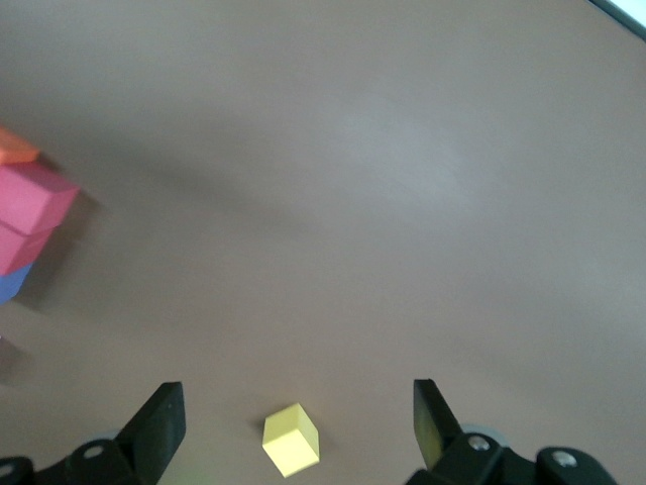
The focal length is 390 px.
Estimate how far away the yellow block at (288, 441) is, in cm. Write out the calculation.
Real size: about 8.1 cm
Edge pixels: (267, 452), (315, 428)
Apparent size = sqrt((315 - 267)^2 + (452 - 428)^2) = 54 px
Depth = focal length * real size / apparent size = 390 * 8.1 / 54 = 58.5 cm
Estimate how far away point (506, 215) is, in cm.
54.0
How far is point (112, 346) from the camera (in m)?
0.559
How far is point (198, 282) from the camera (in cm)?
54.1
